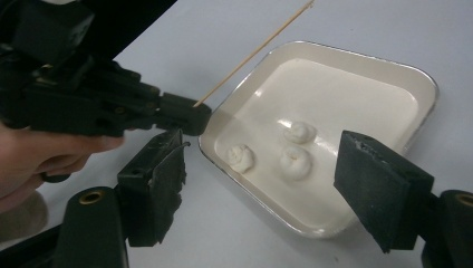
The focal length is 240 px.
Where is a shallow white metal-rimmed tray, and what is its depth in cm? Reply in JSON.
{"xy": [319, 85], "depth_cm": 22.6}
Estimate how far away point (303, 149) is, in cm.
19.9
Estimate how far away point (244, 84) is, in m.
0.243
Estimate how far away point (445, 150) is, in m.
0.160
